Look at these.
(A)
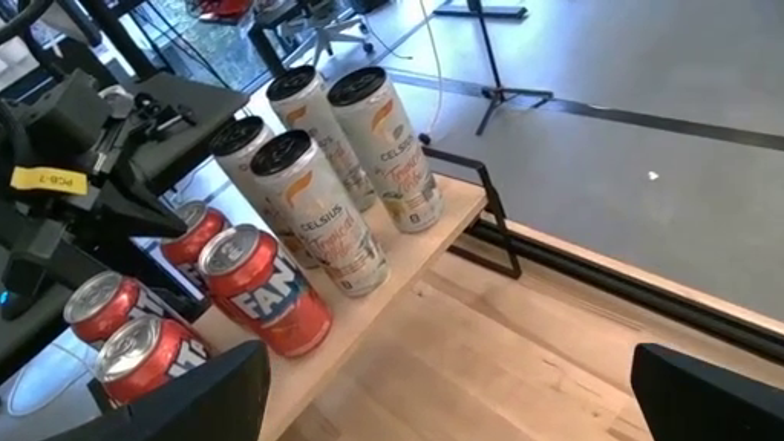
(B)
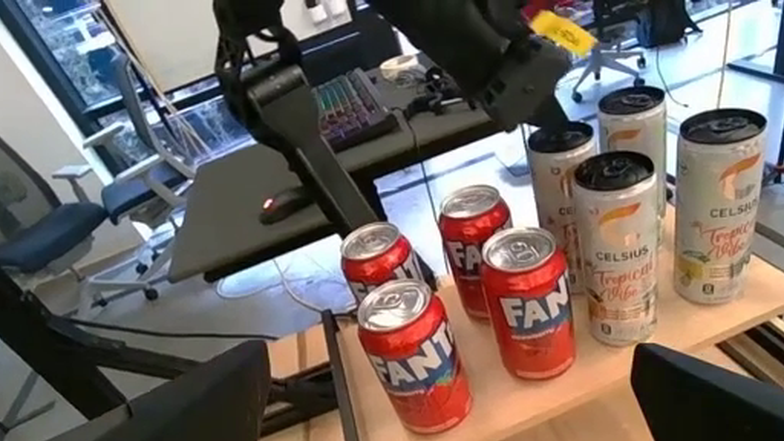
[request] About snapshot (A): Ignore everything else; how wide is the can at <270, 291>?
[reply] 6.6 centimeters
